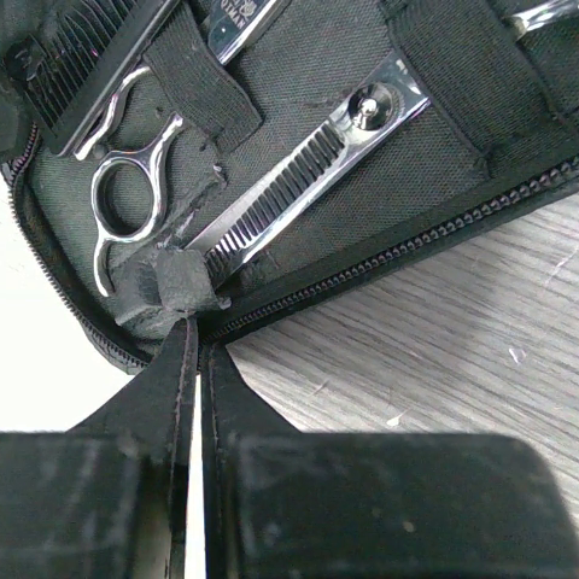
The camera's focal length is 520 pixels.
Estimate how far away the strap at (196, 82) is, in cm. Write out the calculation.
Physical size ≈ 1.5 cm
Opposite edges: (170, 100), (221, 67)
Size in the image = √((221 - 170)² + (100 - 67)²) = 61 px
Depth = focal length · physical size / size in the image = 520 · 1.5 / 61 = 12.8 cm
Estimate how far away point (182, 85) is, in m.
0.127
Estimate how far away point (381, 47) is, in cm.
10.3
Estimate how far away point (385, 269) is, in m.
0.117
